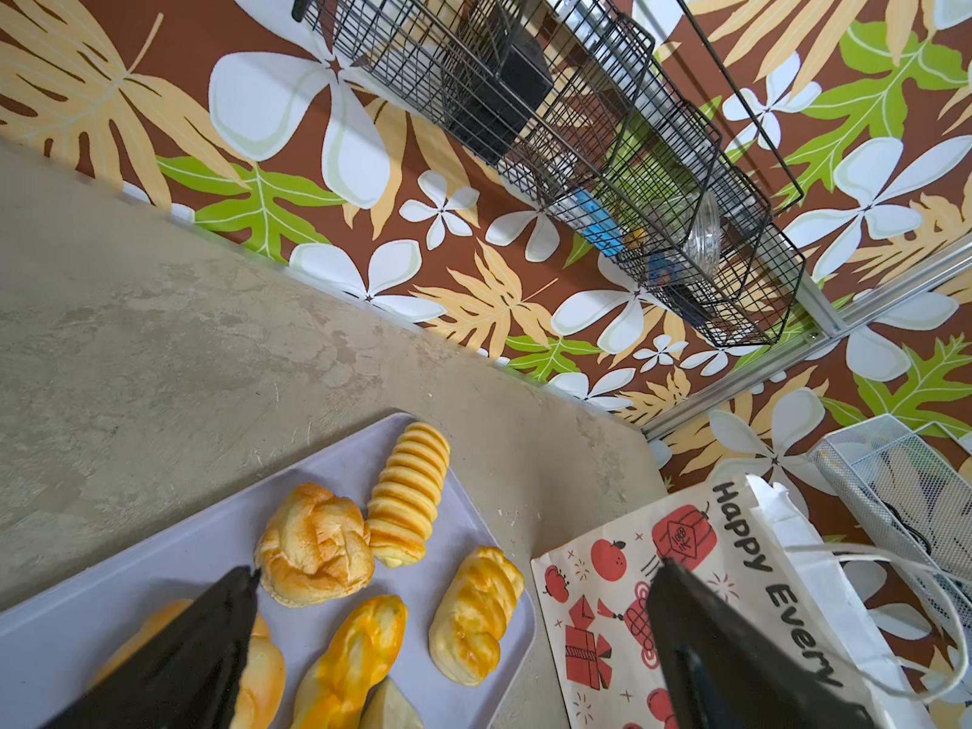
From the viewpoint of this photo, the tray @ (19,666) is 221mm away.
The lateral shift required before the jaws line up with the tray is 241mm to the left.
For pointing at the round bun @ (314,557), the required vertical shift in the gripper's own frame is down.
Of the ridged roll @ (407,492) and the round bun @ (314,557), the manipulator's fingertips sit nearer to the round bun.
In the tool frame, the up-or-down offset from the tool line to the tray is 151mm down.
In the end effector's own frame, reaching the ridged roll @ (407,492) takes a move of 53mm to the left, 197mm down and 234mm forward.
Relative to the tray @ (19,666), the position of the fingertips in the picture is higher.
